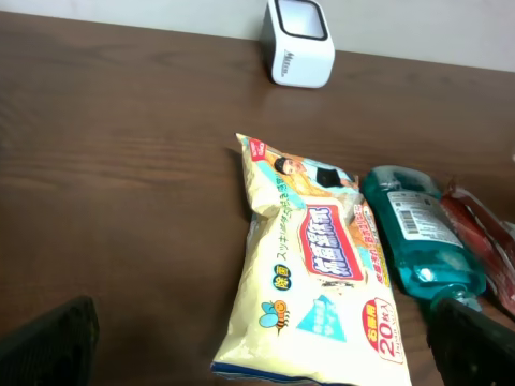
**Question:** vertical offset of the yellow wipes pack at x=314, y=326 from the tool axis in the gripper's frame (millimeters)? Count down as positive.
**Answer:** +79

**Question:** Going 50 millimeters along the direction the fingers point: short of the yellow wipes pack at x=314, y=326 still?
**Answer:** yes

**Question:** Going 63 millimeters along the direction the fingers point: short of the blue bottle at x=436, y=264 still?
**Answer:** yes

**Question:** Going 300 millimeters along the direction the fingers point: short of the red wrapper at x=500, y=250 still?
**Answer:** no

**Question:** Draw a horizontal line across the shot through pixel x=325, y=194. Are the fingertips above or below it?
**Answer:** below

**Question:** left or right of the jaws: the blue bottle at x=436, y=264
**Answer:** right

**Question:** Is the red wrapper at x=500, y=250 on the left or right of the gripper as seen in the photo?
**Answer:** right

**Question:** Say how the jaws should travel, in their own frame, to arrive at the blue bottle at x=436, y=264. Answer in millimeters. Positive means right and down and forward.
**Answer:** +135, +94, +144

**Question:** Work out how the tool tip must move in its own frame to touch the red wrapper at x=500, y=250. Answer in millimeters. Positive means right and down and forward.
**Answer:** +207, +103, +176

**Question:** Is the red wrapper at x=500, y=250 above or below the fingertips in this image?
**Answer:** above

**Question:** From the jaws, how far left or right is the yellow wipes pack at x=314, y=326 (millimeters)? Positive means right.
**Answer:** +31

